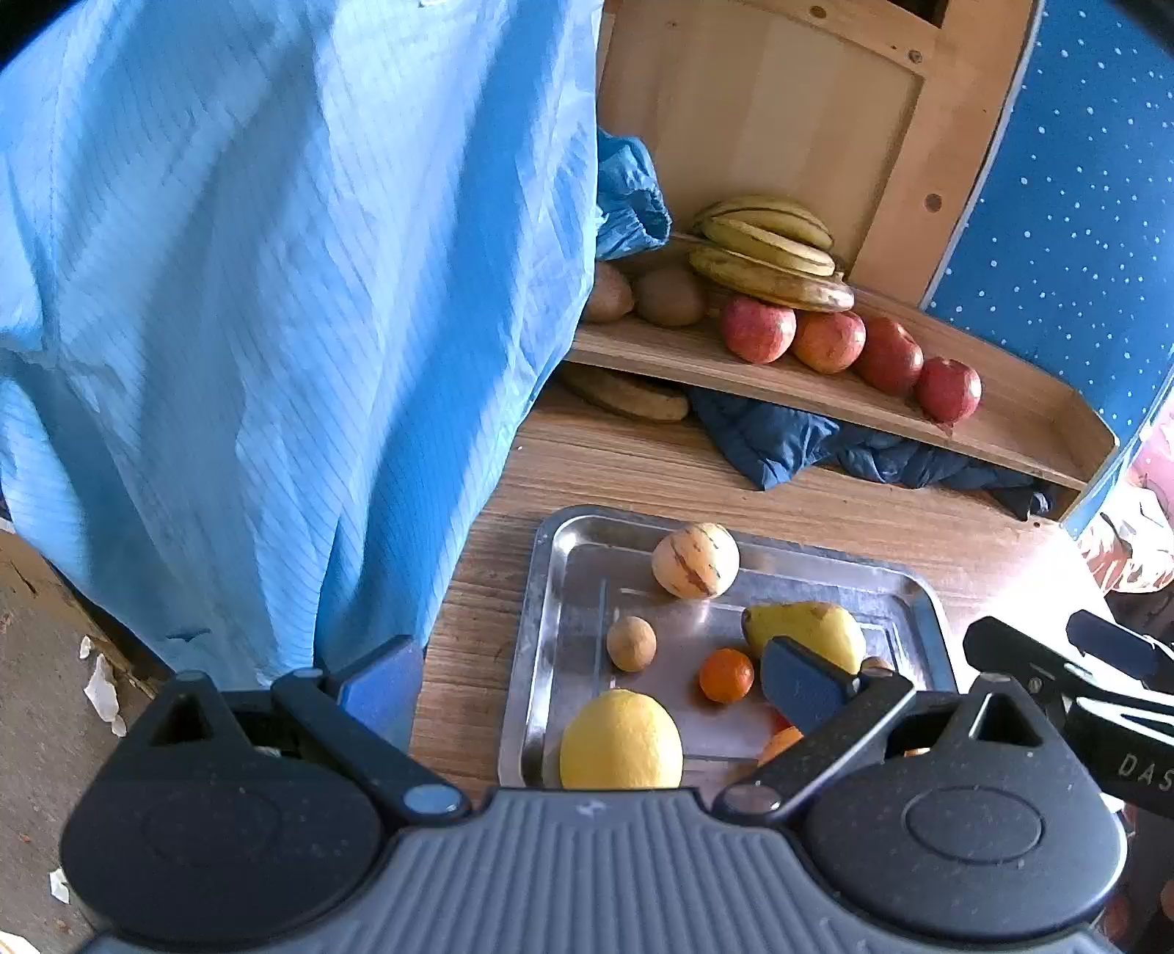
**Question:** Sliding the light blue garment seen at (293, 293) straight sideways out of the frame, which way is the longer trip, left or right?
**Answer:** Right

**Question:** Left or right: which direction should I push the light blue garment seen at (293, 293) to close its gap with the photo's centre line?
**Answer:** Right

